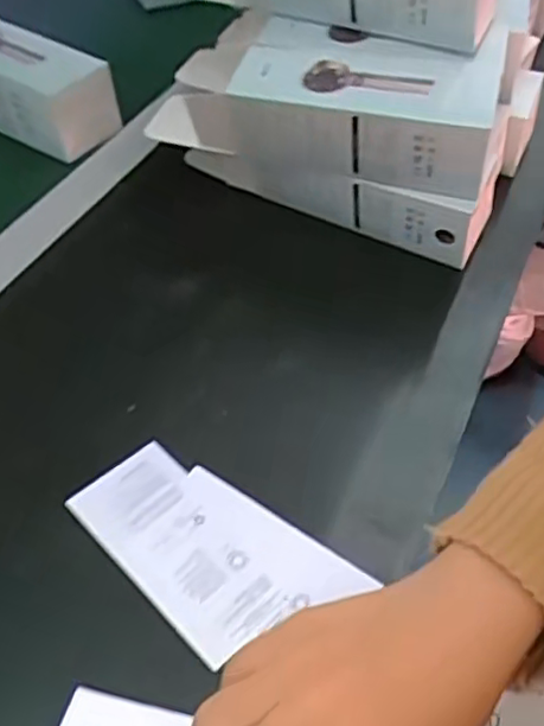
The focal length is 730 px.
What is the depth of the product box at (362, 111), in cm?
46.1
